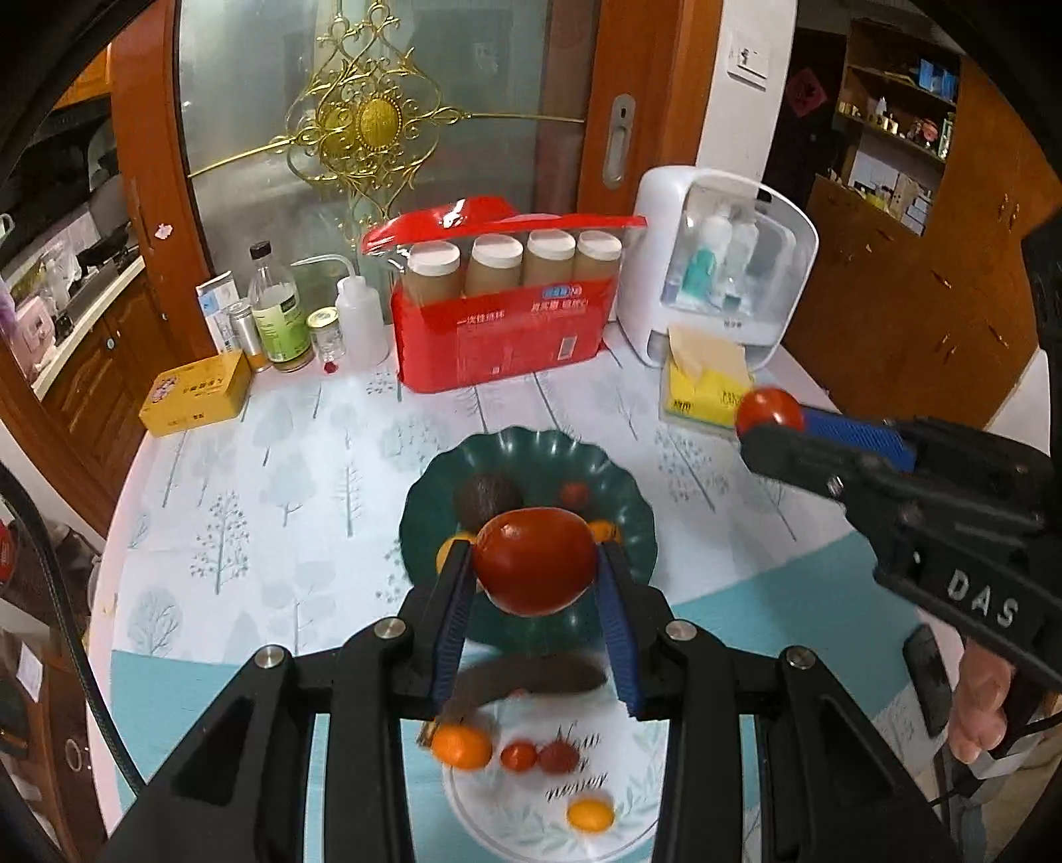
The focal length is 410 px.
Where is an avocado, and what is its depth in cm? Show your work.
Position in the image: (484, 496)
Edges: (457, 514), (514, 481)
Size in the image = sqrt((514 - 457)**2 + (514 - 481)**2) = 66 px
True size ~ 5.9 cm
Distance = focal length * true size / size in the image = 410 * 5.9 / 66 = 36.7 cm
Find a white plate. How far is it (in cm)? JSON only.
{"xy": [610, 744], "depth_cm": 26.9}
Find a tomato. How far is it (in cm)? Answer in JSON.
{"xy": [764, 403], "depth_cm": 12.4}
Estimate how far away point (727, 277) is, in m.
0.500
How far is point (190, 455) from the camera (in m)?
0.417
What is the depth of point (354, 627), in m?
0.318
